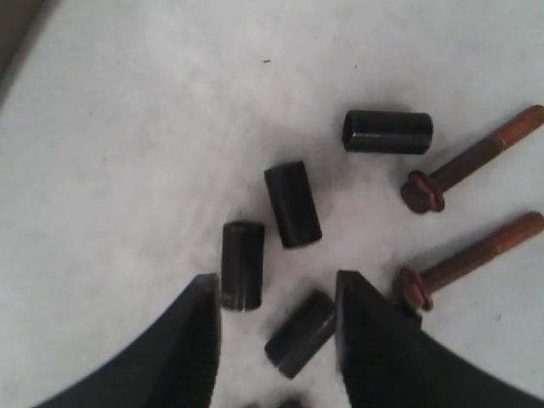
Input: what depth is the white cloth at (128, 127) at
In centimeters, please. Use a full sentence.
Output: Looking through the camera, the white cloth at (128, 127) is about 17.9cm away.
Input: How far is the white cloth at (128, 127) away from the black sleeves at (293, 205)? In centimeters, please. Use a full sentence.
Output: The black sleeves at (293, 205) lies at a distance from the white cloth at (128, 127) of about 7.7cm.
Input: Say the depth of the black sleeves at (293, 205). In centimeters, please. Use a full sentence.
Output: The black sleeves at (293, 205) appears at a camera distance of 17.3cm.
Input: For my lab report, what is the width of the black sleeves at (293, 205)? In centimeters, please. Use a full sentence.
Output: A grasp on the black sleeves at (293, 205) requires a jaw opening of about 1.7cm.
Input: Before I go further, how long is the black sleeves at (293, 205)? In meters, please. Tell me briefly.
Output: Lengthwise, the black sleeves at (293, 205) comes in at around 0.035m.
